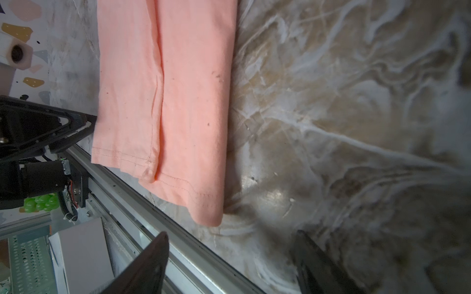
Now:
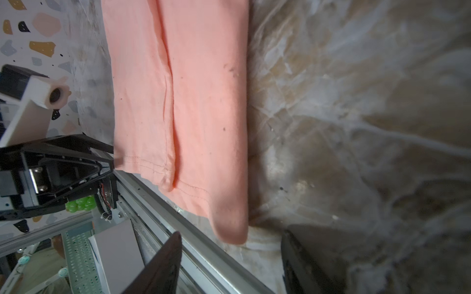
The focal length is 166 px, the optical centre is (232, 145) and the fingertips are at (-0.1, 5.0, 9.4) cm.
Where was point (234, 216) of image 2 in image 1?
[212, 203]
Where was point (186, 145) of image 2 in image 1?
[171, 140]
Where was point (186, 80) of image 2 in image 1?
[177, 82]
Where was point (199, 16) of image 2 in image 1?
[194, 30]
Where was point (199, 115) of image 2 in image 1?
[187, 112]
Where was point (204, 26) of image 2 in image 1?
[198, 38]
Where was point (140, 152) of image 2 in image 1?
[122, 147]
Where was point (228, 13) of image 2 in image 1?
[219, 31]
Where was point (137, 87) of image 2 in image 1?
[126, 83]
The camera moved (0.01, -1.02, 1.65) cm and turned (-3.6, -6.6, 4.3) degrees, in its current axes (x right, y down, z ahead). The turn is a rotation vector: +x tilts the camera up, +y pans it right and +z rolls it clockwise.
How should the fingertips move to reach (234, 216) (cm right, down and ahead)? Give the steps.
Same point in image 1: (212, 203)
Lens distortion: small
Corrected for the turn = (212, 203) rotated by (3.6, 6.6, -4.3) degrees = (235, 192)
Disparity in y = 192 - 216 = -24 px
Pixels from centre = 192 - 145 = 47 px
Depth = (focal length * move down - pixels from centre * move ahead) / disparity = (166 * (-1.02) - 47 * 1.65) / (-24) = (-169.32 - 77.55) / (-24) = -246.87 / (-24) = 10.3 cm
Right of the camera: about 0.1 cm
Down from the camera: about 4.1 cm
Offset = (right, down, depth) - fingertips = (0.1, 4.1, 10.3) - (-0.1, 5.0, 9.4) = (0.2, -0.9, 0.9) cm
Would the fingertips close on that exact spot? maybe
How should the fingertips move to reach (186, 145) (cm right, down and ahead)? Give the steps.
Same point in image 1: (171, 140)
Lens distortion: small
Corrected for the turn = (171, 140) rotated by (3.6, 6.6, -4.3) degrees = (191, 134)
Disparity in y = 134 - 145 = -11 px
Pixels from centre = 134 - 145 = -11 px
Depth = (focal length * move down - pixels from centre * move ahead) / disparity = (166 * (-1.02) - (-11) * 1.65) / (-11) = (-169.32 - (-18.15)) / (-11) = -151.17 / (-11) = 13.7 cm
Right of the camera = (x - centre x) * depth / focal length = (186 - 232) * 13.7 / 166 = -3.8 cm
Down from the camera = (y - centre y) * depth / focal length = (145 - 145) * 13.7 / 166 = 0.0 cm
Offset = (right, down, depth) - fingertips = (-3.8, 0.0, 13.7) - (-0.1, 5.0, 9.4) = (-3.7, -5.0, 4.3) cm
Would the fingertips close on that exact spot? no
